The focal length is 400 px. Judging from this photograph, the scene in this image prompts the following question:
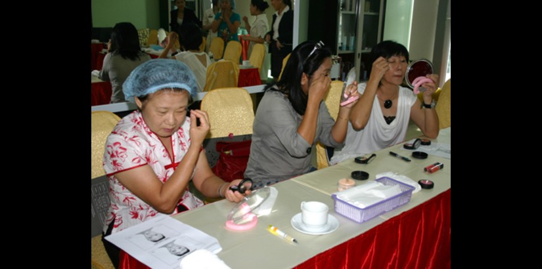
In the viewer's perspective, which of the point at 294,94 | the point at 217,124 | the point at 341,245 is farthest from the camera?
the point at 217,124

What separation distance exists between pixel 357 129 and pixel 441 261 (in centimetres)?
86

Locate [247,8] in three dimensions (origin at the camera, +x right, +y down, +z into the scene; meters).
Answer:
(-0.23, -1.25, 3.95)

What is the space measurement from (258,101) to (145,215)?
3.18m

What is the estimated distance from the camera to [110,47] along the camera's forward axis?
2736 millimetres

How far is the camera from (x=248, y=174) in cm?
196

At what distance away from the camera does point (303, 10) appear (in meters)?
5.10

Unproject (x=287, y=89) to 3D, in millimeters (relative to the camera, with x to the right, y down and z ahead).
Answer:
(77, -212, 1873)

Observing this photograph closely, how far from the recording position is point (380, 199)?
1.27 m

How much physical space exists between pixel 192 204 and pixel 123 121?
430 mm

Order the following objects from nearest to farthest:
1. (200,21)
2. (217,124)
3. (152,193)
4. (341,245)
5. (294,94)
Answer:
(341,245) → (152,193) → (294,94) → (217,124) → (200,21)

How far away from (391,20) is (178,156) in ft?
17.1

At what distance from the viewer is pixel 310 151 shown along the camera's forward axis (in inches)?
74.3

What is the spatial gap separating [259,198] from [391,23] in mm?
5338

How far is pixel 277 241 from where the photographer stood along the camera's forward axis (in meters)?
1.10

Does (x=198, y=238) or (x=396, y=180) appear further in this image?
(x=396, y=180)

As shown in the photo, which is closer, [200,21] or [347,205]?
[347,205]

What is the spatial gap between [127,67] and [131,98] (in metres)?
1.33

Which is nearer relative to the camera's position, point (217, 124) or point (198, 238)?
point (198, 238)

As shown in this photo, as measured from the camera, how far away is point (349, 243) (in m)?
1.12

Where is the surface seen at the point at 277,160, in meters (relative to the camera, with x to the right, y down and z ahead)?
(0.03, 0.12, 1.90)

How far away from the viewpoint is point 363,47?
5781mm

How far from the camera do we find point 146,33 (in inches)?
117
